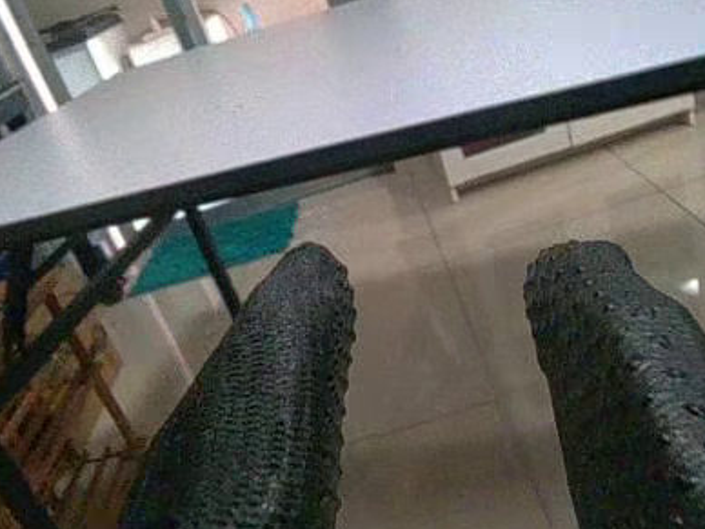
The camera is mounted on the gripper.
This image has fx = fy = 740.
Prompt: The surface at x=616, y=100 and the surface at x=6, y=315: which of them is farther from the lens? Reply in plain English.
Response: The more distant is the surface at x=6, y=315.

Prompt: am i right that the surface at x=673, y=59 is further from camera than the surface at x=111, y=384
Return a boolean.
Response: False

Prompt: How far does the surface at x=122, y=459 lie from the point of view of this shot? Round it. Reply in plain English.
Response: Looks like 48 in.

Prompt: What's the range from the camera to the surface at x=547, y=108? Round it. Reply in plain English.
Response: Around 18 in.

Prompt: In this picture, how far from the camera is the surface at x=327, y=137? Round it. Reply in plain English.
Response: 21 in.

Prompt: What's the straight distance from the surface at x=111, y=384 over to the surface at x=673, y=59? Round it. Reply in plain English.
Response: Around 53 in.

